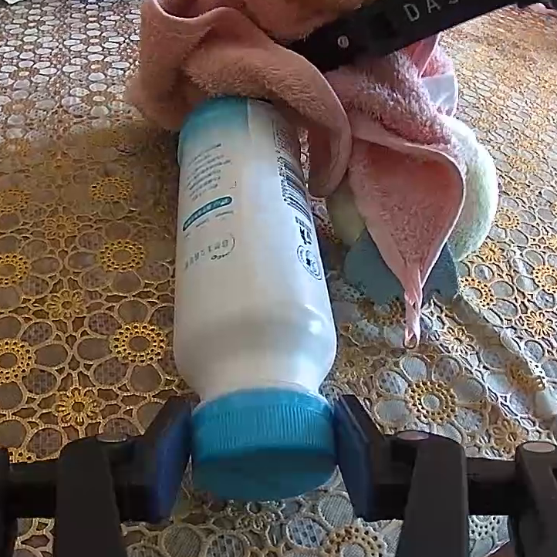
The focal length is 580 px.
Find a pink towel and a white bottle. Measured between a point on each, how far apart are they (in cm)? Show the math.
Pink towel: pixel (214, 30), depth ≈ 21.9 cm
White bottle: pixel (252, 308), depth ≈ 14.4 cm
Offset in the image plane ≈ 10.8 cm
Depth offset = 21.9 - 14.4 = 7.5 cm
Distance = √(offset in the image plane² + depth offset²) = √(10.8² + 7.5²) = 13.1 cm
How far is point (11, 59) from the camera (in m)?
0.354
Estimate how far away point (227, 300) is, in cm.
14.8
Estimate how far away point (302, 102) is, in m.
0.205
